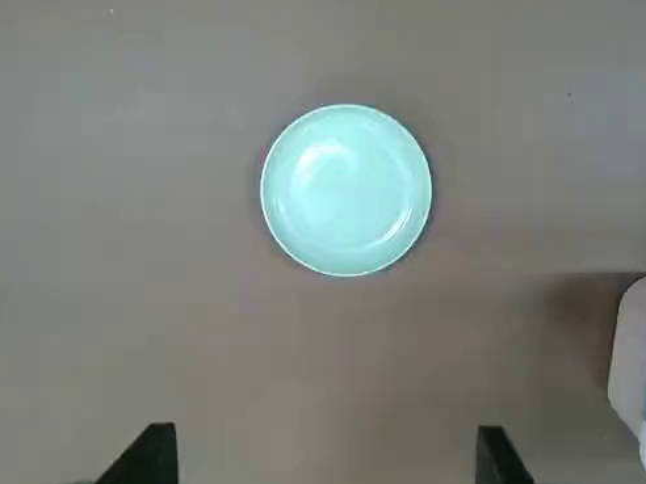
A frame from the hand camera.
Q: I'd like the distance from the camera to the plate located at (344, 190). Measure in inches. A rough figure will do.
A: 24
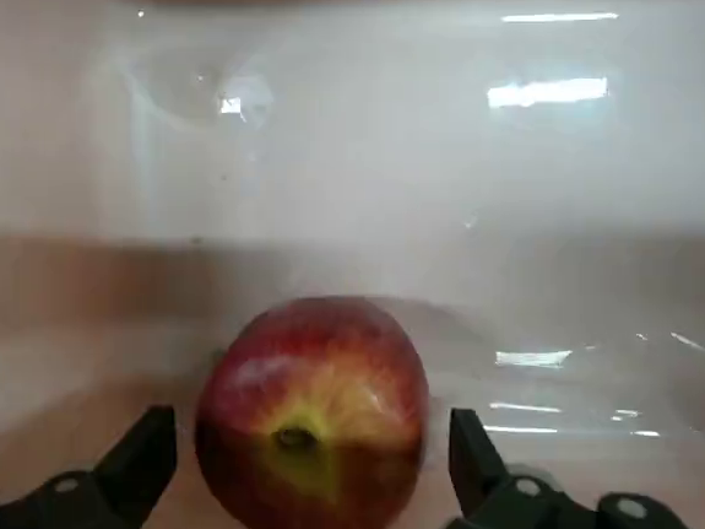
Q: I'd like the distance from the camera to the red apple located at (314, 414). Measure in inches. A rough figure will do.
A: 5
